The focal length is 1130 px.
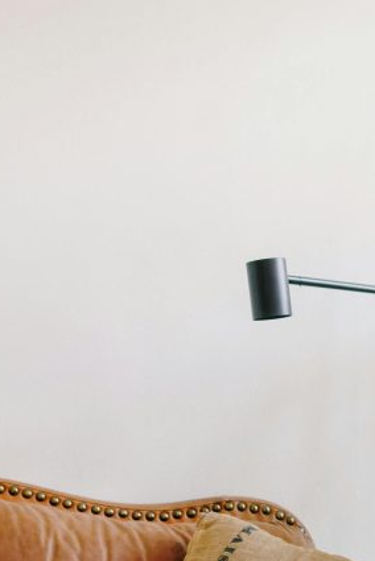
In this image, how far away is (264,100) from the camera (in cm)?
265

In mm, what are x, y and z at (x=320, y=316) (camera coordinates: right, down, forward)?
(310, 84, 2645)

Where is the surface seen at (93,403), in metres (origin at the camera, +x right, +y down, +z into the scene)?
(-0.21, 0.27, 2.49)

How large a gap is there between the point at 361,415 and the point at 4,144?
3.33ft

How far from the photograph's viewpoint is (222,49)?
8.63ft

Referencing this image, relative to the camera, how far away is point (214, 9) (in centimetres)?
263

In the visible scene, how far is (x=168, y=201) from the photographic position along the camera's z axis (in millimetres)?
2571

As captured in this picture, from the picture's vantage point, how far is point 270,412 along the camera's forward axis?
259 cm

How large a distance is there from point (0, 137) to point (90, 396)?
23.2 inches

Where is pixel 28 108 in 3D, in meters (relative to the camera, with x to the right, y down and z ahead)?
(-0.34, -0.37, 2.50)

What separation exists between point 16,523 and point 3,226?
66cm

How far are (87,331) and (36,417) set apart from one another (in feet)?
0.72

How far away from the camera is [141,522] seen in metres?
2.34

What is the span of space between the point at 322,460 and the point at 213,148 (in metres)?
0.76

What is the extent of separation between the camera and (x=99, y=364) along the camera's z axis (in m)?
2.50

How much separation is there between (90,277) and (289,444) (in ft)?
1.96

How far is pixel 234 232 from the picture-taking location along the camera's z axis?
2.61 metres

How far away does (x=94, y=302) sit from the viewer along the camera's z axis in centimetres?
251
